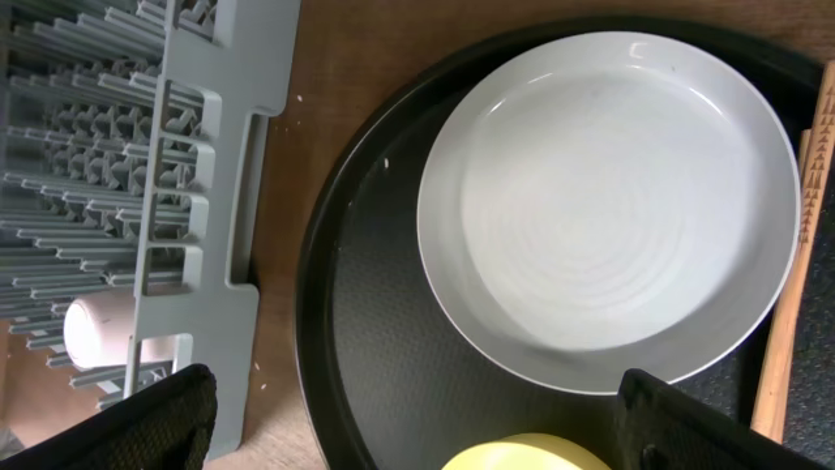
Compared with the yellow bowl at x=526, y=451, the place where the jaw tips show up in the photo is higher.
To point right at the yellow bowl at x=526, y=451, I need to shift 5.6 cm to the right and 11.6 cm down.
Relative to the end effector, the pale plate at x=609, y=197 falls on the right.
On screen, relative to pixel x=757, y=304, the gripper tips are lower.
